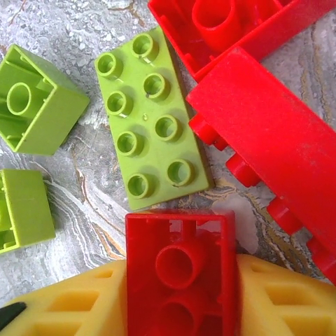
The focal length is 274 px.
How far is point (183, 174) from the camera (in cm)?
9.6
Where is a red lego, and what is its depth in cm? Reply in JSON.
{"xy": [181, 262], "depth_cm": 8.6}
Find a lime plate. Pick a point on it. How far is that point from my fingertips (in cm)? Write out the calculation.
Where the fingertips would meet: pixel (181, 271), depth ≈ 9.3 cm
Lime plate: pixel (153, 115), depth ≈ 10.0 cm
Forward = object depth − fingertip depth = 10.0 − 9.3 = 0.7 cm
Right of the fingertips ≈ -1.0 cm
Down from the fingertips ≈ -5.5 cm
Distance = √(forward² + right² + down²) = √(0.7² + (-1.0)² + (-5.5)²) = 5.6 cm
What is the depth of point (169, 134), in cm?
9.8
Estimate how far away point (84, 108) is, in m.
0.117
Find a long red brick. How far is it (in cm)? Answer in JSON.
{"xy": [304, 176], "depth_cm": 6.2}
